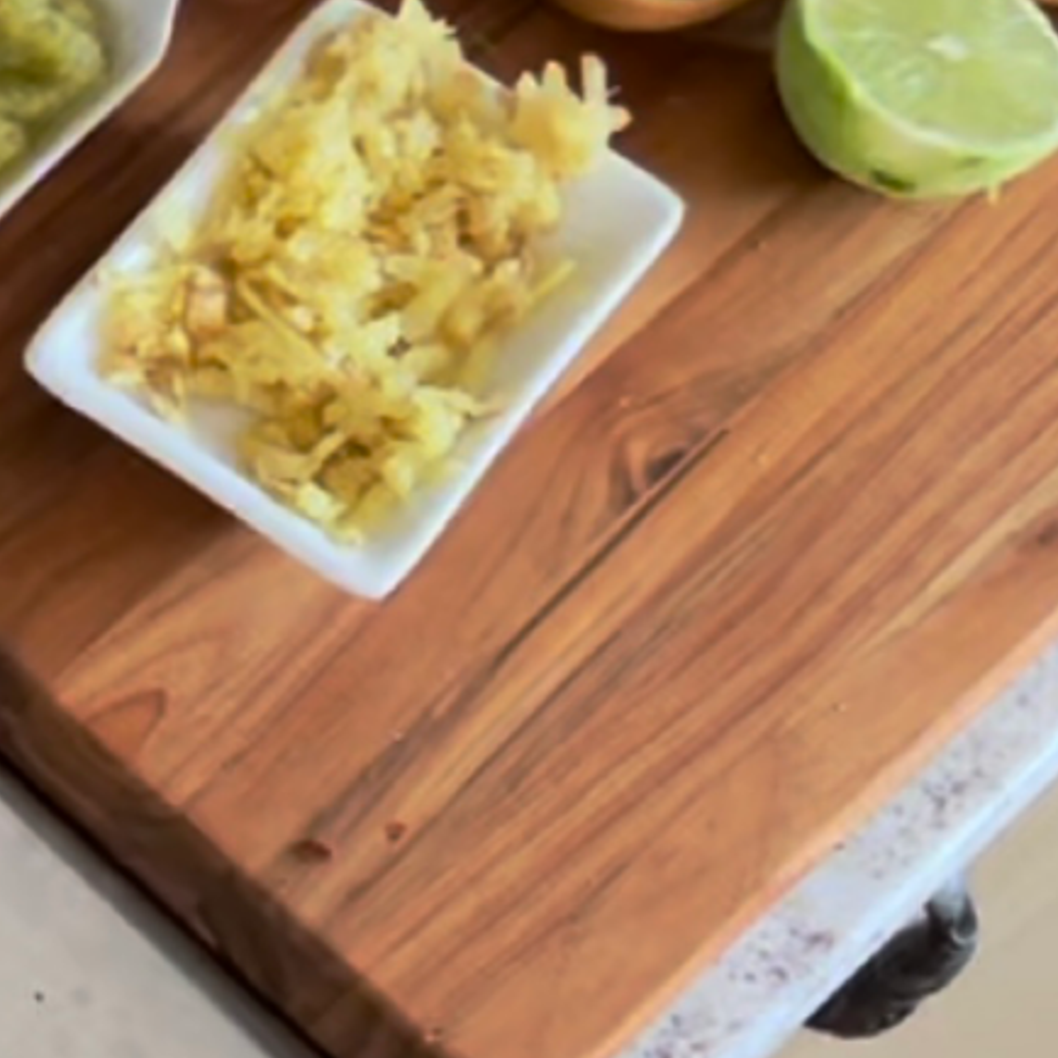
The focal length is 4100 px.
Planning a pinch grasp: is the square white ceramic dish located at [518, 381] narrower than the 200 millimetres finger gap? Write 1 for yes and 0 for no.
1

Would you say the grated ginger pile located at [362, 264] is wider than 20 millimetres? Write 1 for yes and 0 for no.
1

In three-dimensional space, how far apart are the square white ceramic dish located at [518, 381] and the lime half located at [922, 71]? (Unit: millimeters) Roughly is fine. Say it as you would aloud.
ninety-five millimetres

